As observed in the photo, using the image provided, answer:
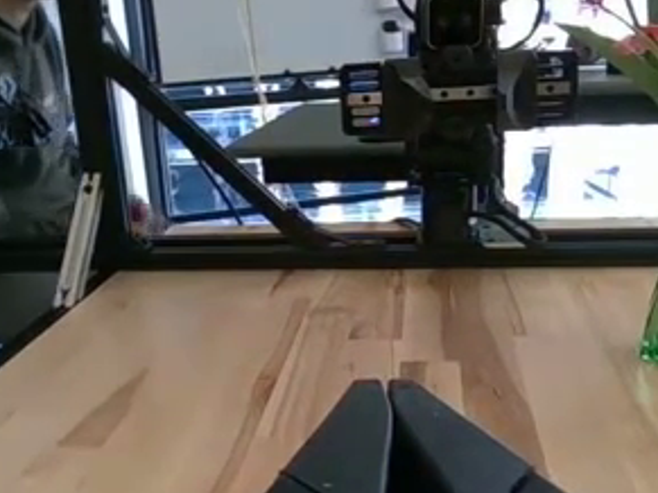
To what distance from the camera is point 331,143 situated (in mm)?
1159

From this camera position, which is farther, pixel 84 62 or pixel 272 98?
pixel 272 98

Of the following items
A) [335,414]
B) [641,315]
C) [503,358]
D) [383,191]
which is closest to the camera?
[335,414]

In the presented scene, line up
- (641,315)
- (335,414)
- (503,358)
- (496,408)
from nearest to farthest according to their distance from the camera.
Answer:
(335,414)
(496,408)
(503,358)
(641,315)

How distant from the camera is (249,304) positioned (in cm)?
68.7

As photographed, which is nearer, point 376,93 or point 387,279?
point 376,93

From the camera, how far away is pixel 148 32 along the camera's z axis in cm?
309.0

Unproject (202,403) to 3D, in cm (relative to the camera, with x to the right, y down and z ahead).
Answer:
(-8.7, 10.9, 50.5)

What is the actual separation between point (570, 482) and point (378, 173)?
0.770m

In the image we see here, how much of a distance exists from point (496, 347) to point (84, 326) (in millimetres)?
354

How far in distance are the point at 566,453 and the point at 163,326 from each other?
1.175ft

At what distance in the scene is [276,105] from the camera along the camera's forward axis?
3.183 m

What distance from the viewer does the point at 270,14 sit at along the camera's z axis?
3.059 meters

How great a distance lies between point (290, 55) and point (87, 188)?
96.88 inches

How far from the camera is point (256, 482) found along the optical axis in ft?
1.351

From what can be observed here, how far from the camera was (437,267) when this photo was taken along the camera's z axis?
0.762m

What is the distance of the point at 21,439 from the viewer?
0.468 m

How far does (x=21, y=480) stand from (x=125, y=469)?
6.0 centimetres

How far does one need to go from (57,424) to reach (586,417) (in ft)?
1.132

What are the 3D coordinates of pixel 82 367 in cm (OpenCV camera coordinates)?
(-19.2, 9.5, 57.1)

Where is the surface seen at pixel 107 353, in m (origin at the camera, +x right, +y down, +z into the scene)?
(-0.179, 0.087, 0.593)

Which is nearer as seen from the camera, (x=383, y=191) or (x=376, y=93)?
(x=376, y=93)

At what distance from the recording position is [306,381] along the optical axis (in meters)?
0.532
